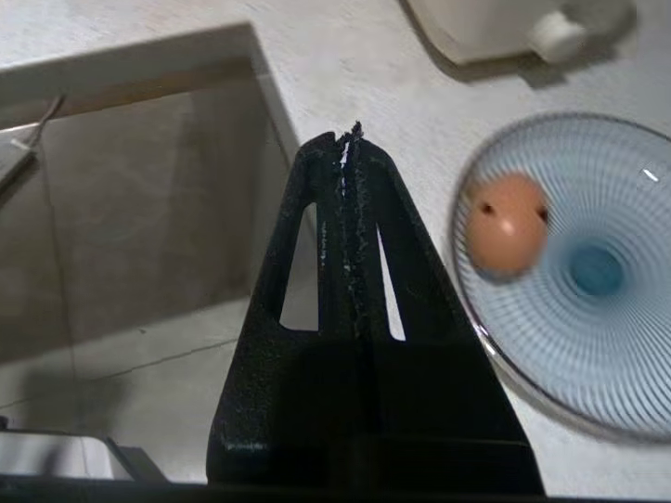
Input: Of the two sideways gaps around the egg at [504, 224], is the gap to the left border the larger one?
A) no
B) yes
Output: B
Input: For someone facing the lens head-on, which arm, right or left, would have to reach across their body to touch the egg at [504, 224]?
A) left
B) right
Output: B
